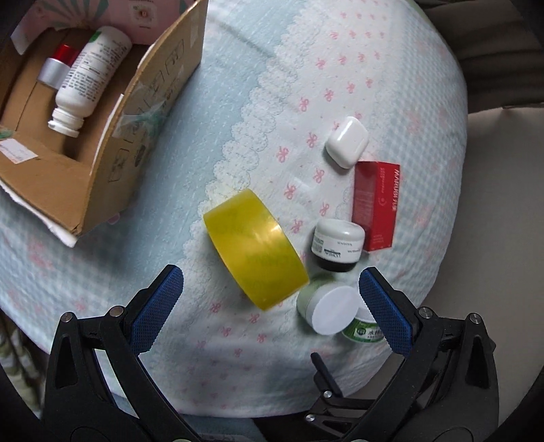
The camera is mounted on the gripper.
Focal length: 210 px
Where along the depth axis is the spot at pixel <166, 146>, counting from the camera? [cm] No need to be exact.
17cm.
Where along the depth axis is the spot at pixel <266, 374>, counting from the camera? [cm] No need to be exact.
24cm.
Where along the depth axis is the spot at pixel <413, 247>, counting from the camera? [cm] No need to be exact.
29cm.
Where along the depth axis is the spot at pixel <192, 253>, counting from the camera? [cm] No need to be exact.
19cm.
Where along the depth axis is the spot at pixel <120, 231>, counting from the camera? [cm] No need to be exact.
17cm.
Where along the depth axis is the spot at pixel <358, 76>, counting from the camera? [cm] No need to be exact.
22cm.
